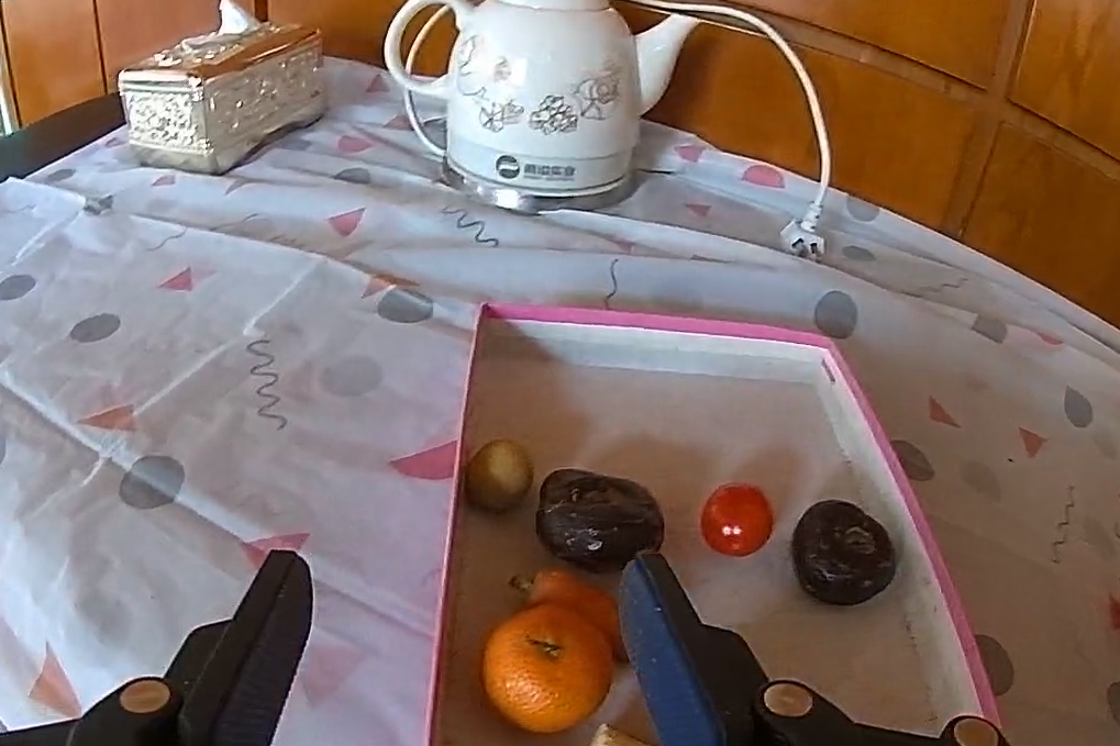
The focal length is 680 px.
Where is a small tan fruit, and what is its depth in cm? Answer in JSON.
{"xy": [501, 471], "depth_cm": 24.8}
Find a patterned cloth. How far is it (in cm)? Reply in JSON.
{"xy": [86, 387], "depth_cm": 30.9}
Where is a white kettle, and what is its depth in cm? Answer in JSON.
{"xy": [544, 85], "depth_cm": 42.0}
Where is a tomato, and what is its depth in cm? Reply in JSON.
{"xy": [733, 515], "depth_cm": 23.4}
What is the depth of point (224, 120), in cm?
50.9
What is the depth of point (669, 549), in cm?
24.7
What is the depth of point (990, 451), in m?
0.30
